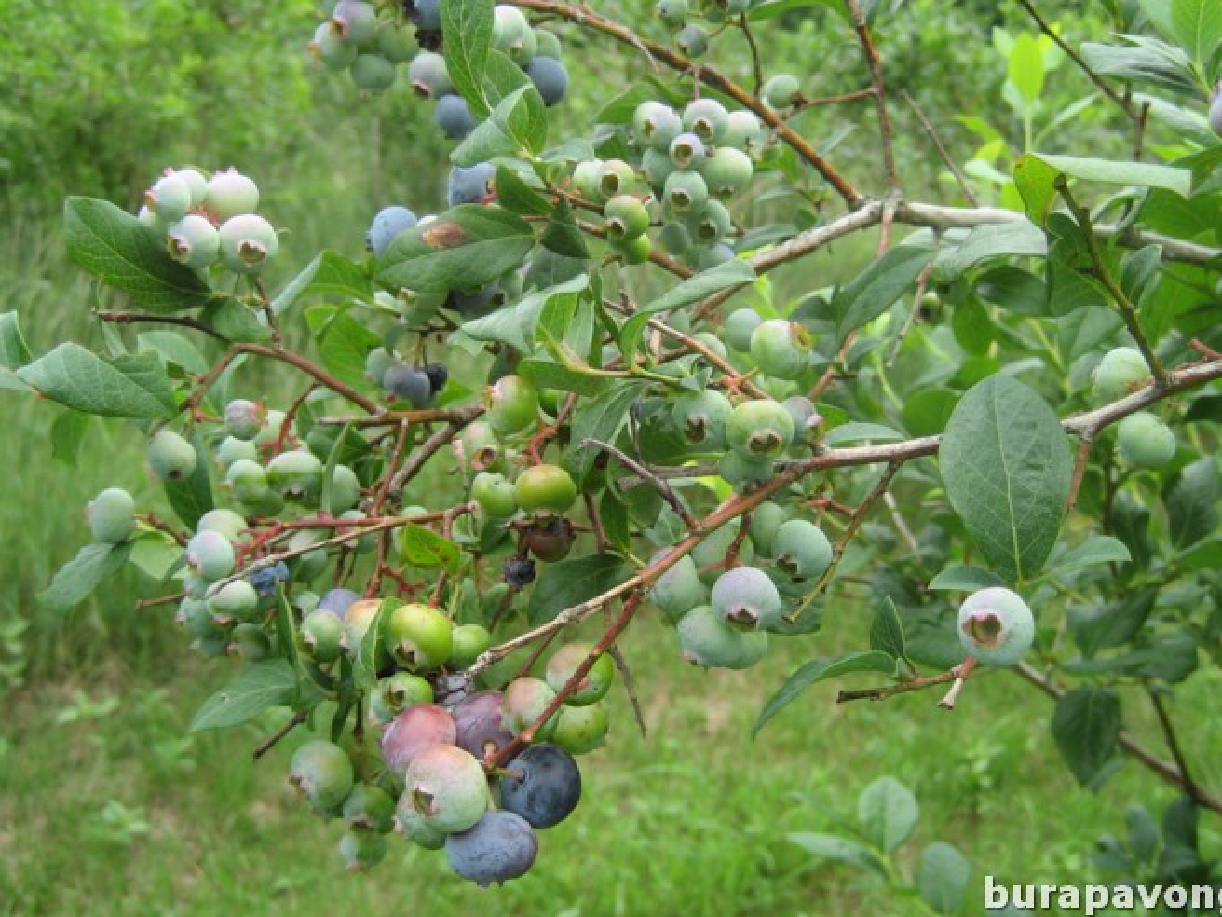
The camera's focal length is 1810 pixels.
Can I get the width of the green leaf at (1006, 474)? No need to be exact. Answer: About 2 cm.
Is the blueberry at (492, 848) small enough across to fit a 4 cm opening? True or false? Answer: True.
